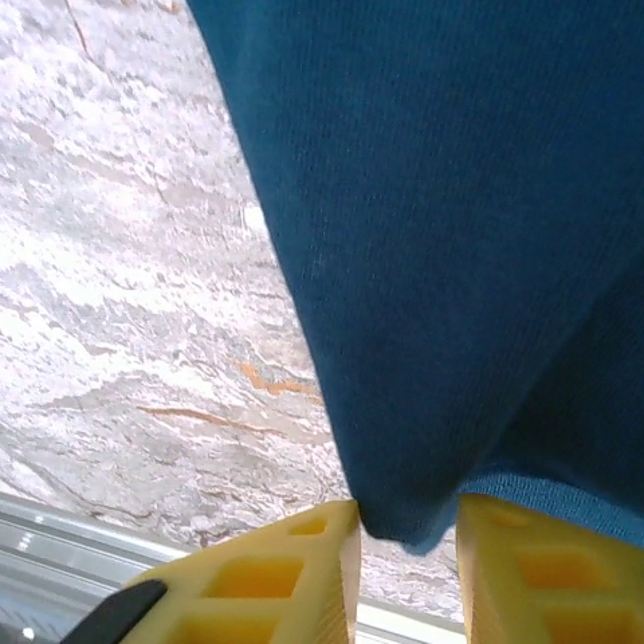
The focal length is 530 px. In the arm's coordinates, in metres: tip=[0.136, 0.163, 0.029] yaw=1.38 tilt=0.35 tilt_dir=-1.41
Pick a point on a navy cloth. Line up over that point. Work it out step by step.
Navy cloth: at (548, 213)
Where the gripper would land: (413, 506)
Gap right in the image ≈ 0.016 m
Gap up in the image ≈ 0.054 m
Image right, in the arm's axes = (cos(yaw), sin(yaw)) = (cos(1.38), sin(1.38)) = (0.190, 0.982)
Image up, in the arm's axes = (-sin(yaw), cos(yaw)) = (-0.982, 0.190)
Move = gap right × image right + gap up × image up = 0.016 × (0.190, 0.982) + 0.054 × (-0.982, 0.190) = (-0.050, 0.026) m
Target = tip + move = (0.136, 0.163) + (-0.050, 0.026) = (0.086, 0.189) m
Length of the move = √((-0.050)² + 0.026²) = 0.056 m
Lined up to begin with (within 0.02 m)? 0.056 ≥ 0.02, so no
